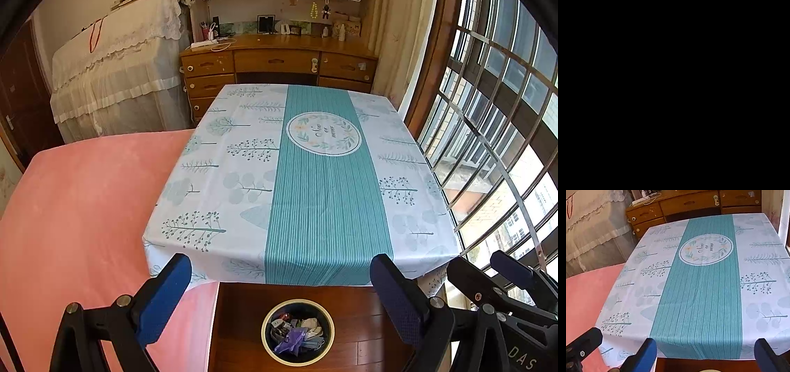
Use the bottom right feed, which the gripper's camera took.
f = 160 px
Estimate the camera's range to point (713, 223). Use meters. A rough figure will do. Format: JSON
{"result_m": 0.69}

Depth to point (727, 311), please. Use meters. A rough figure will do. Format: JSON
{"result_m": 0.36}

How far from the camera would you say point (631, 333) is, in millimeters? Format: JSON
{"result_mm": 402}

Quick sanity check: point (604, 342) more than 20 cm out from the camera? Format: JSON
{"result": true}

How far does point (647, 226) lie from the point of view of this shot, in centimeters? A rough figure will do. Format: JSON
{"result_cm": 138}

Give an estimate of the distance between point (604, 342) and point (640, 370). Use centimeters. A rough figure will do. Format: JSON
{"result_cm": 46}

